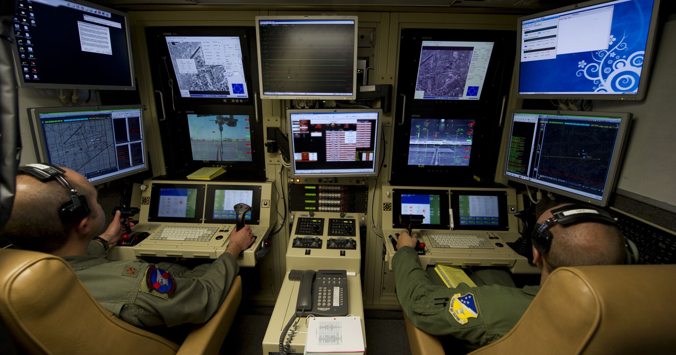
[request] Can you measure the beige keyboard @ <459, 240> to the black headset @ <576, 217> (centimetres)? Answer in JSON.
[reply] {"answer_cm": 56.3}
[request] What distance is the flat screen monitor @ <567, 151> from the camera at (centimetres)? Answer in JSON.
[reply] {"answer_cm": 108.9}
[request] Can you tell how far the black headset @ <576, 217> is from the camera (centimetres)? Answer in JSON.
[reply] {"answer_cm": 73.2}
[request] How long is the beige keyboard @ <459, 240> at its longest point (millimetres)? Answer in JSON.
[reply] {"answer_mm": 262}
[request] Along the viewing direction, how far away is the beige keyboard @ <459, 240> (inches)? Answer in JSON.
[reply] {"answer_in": 50.0}
